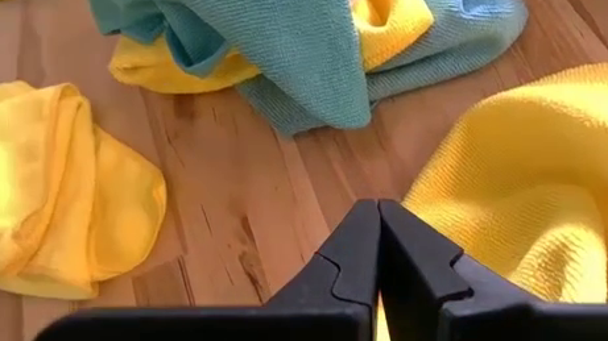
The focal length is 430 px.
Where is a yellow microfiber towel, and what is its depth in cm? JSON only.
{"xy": [40, 223], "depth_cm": 26.4}
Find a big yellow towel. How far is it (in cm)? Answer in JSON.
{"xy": [577, 182], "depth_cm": 19.2}
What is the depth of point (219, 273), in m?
0.251
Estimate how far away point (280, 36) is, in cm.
20.4
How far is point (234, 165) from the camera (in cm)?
27.1
